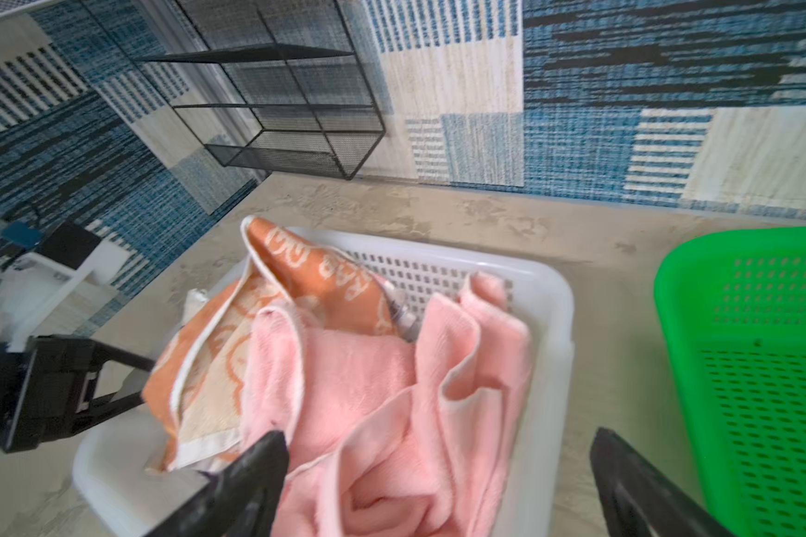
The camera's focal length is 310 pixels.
1. distance left right from fingers to the orange towel at (298, 272)? Answer in inches.
About 4.8 inches to the left.
2. Determine how far the end effector tips are from the green basket at (773, 302). Answer in inches.
I'd put it at 12.7 inches.
3. how far left-right is the pink towel at (396, 425) relative to the hand
Answer in inches.
Estimate: 1.1 inches to the left.
4. My fingers need to get to the white basket at (131, 498). Left or right, up or down, forward or back, by how much each? Answer in inches.
To get to the white basket at (131, 498): 8.5 inches to the left, 5.7 inches down and 2.8 inches forward.
5. Forward gap along the tool axis between gripper tips and the pink towel at (396, 425)? Answer in inches.
3.4 inches.
